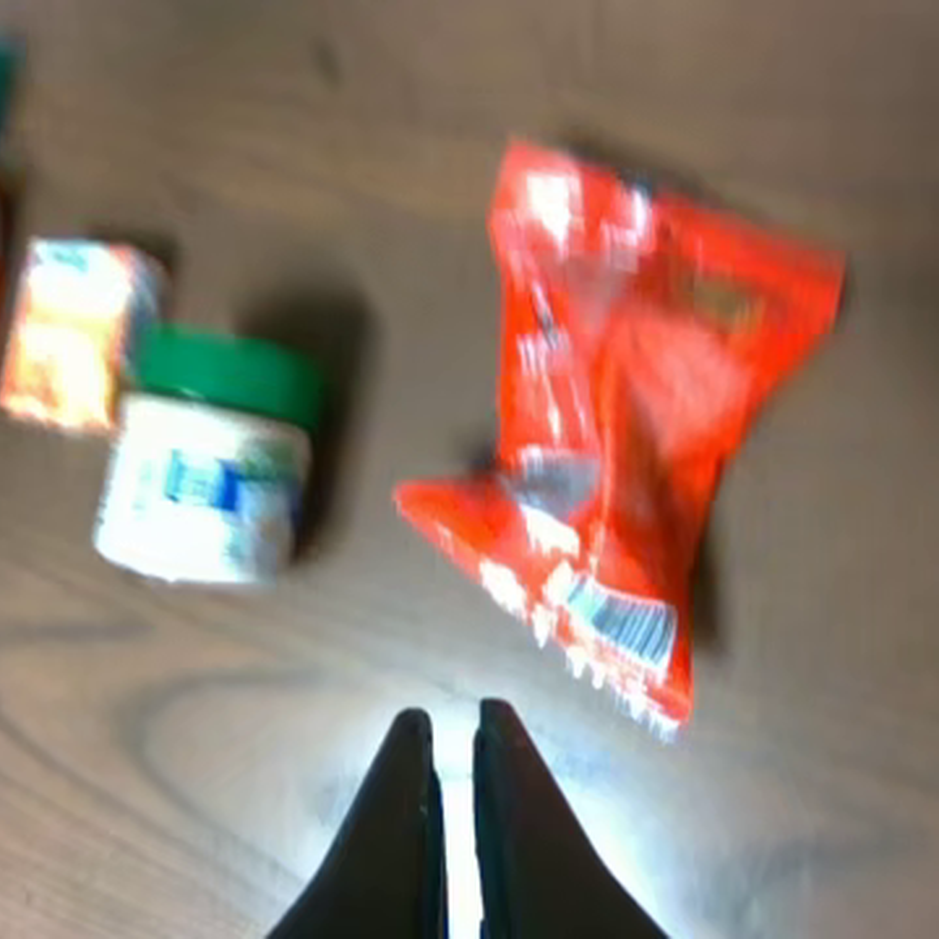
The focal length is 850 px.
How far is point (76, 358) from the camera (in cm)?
34.3
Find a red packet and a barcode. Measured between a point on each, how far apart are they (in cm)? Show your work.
Red packet: pixel (666, 303), depth ≈ 26.5 cm
Barcode: pixel (632, 622), depth ≈ 25.0 cm
Difference across the image ≈ 9.8 cm
Depth difference = 26.5 - 25.0 = 1.5 cm
Distance = sqrt(difference across the image^2 + depth difference^2) = sqrt(9.8^2 + 1.5^2) = 9.9 cm
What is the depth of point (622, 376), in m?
0.26
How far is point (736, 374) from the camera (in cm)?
25.8
